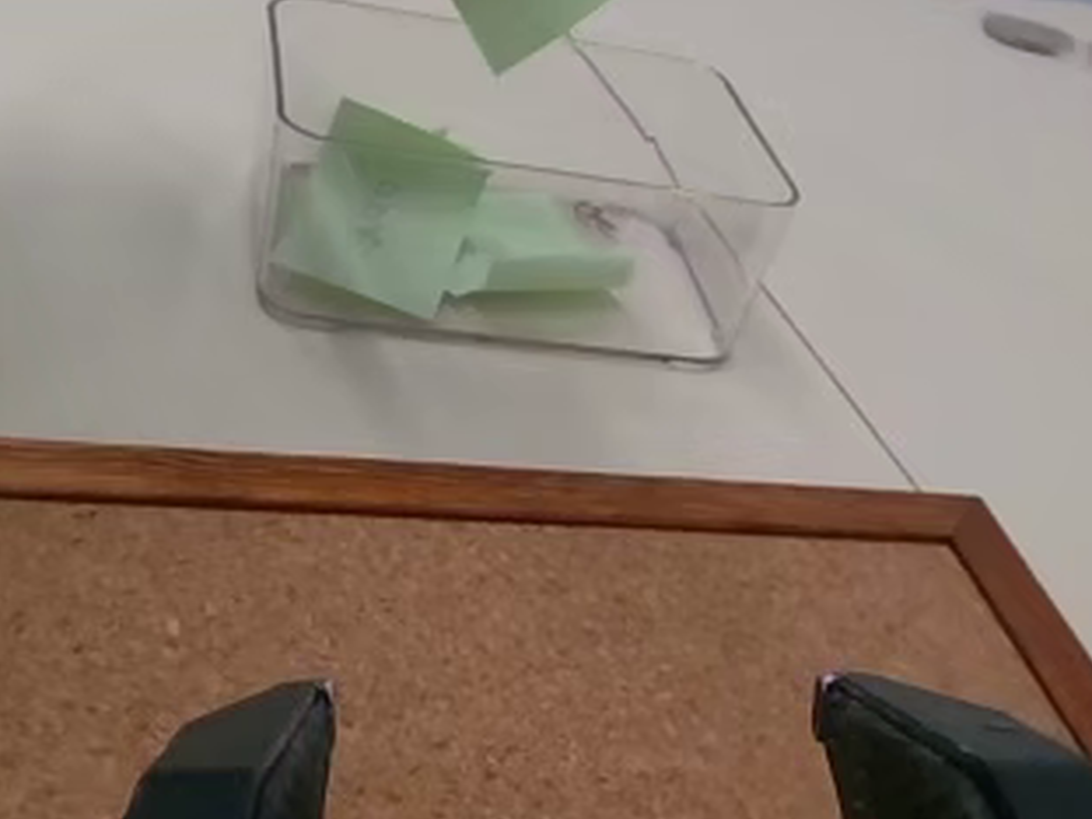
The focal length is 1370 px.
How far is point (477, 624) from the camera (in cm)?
29.0
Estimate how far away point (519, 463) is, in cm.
35.4
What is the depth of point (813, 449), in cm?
38.8
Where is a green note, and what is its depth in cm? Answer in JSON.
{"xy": [376, 222], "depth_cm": 39.0}
